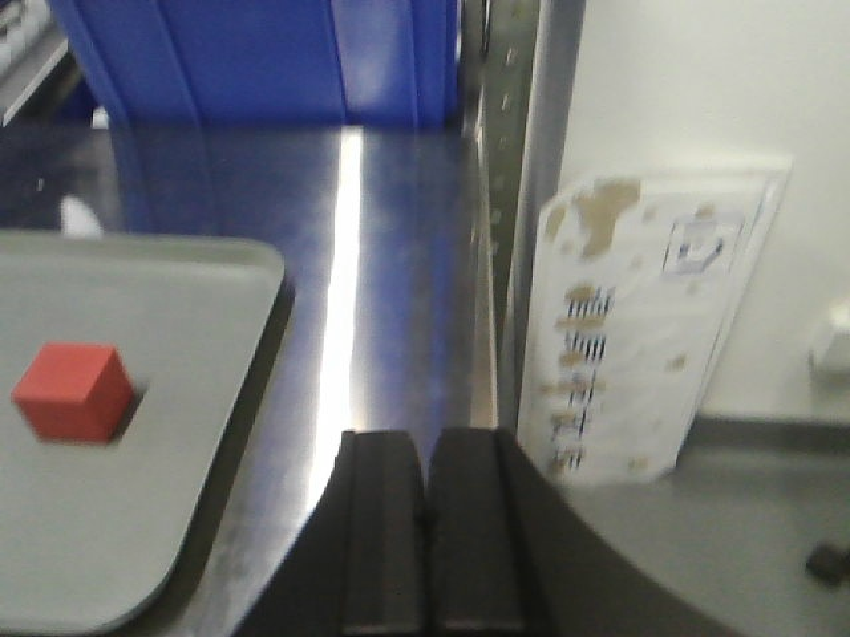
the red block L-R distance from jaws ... left 15.4 cm
